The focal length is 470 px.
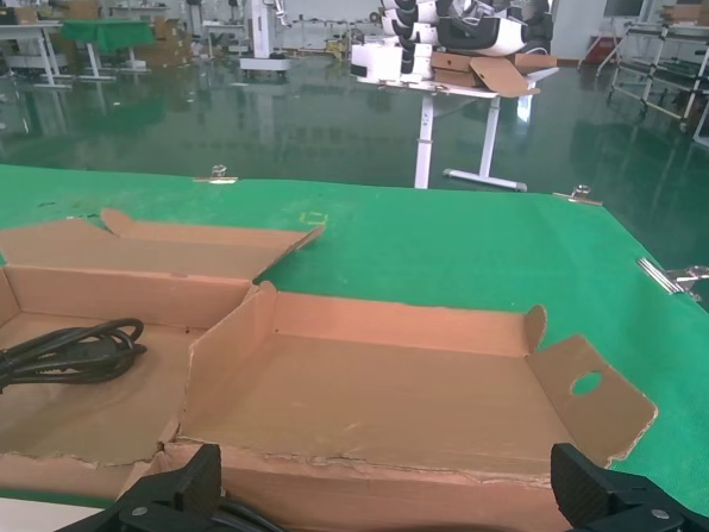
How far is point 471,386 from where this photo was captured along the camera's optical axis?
350 mm

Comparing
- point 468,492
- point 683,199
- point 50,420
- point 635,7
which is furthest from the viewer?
point 635,7

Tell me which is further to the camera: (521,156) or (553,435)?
(521,156)

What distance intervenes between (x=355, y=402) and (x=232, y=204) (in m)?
0.432

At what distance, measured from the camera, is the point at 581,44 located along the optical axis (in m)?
4.764

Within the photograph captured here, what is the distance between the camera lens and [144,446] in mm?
311

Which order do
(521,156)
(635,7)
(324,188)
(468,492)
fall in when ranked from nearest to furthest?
(468,492), (324,188), (521,156), (635,7)

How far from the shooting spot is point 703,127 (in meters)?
3.393

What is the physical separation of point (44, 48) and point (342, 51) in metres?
2.754

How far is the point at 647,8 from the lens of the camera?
427.6 cm

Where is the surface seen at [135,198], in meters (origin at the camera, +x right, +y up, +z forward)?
(-0.326, 0.101, 0.694)

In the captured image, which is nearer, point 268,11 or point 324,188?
point 324,188

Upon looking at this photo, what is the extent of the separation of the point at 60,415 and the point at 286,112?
3.554 meters

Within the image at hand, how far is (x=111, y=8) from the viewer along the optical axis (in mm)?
4713

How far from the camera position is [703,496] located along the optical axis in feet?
0.922

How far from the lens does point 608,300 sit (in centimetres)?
47.2

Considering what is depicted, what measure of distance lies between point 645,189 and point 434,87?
160.0 cm

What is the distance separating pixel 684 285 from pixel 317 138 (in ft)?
9.226

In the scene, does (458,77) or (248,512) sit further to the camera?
(458,77)

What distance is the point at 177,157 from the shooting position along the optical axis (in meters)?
2.820

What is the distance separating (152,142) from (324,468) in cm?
323.4

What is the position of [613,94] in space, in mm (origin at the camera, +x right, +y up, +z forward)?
(2525, 1673, 4494)

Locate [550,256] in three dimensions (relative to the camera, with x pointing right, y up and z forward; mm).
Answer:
(233, 11, 552)
